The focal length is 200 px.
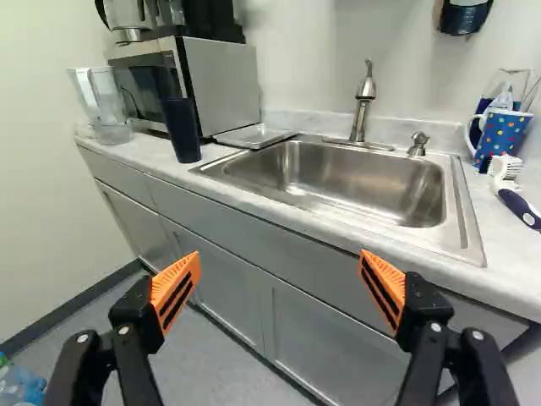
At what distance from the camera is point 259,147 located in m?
0.683

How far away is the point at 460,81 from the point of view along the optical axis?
0.583 m

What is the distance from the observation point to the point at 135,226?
97.0 centimetres

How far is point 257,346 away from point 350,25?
4.004ft

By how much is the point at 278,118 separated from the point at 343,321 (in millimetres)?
848

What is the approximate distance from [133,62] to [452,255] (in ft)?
3.491

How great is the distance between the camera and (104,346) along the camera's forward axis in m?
0.099

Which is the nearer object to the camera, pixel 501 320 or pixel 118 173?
pixel 501 320

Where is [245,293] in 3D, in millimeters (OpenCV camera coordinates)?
(-111, 271, 659)

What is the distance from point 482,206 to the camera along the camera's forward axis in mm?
374

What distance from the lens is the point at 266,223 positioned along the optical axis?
0.410 metres

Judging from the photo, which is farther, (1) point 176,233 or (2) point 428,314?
(1) point 176,233

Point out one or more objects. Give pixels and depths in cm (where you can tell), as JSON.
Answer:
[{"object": "tray", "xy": [253, 136]}, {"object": "microwave", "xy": [221, 85], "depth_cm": 72.1}, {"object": "cup", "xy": [183, 128], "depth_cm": 53.0}, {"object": "counter", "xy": [507, 264], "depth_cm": 25.6}]

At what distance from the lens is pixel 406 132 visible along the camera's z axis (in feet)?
2.276

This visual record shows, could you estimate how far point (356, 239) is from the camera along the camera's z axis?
0.315 metres

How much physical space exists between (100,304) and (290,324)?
1.171 metres

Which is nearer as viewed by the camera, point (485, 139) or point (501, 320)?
point (501, 320)

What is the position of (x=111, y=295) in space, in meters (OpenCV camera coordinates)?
(-0.974, 0.487, 1.141)
